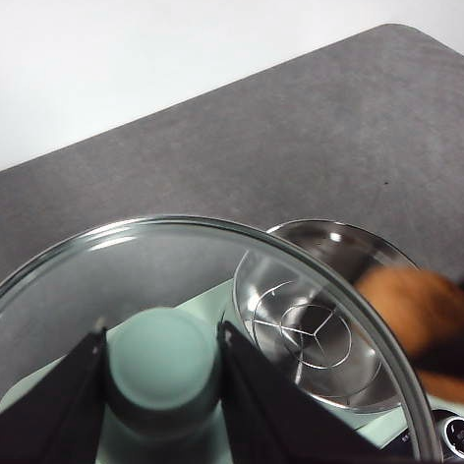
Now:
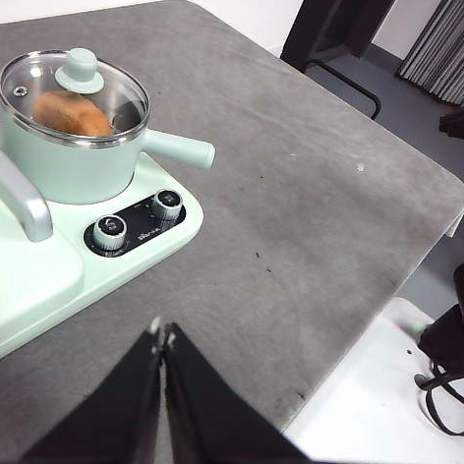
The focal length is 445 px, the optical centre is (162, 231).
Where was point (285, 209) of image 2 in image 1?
out of view
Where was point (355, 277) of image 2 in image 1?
out of view
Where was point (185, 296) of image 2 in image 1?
out of view
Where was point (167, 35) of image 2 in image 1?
[383, 85]
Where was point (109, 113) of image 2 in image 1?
hidden
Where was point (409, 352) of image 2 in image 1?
out of view
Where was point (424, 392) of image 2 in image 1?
out of view
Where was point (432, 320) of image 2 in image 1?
out of view
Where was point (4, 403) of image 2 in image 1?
out of view
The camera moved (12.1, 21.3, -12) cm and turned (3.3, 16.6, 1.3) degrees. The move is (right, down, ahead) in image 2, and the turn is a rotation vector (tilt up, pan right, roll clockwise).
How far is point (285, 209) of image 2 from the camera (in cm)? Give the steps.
Same point in image 1: out of view, so can't triangulate
Depth ≈ 66.0 cm
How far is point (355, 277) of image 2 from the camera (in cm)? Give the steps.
Same point in image 1: out of view, so can't triangulate
Depth ≈ 59.9 cm
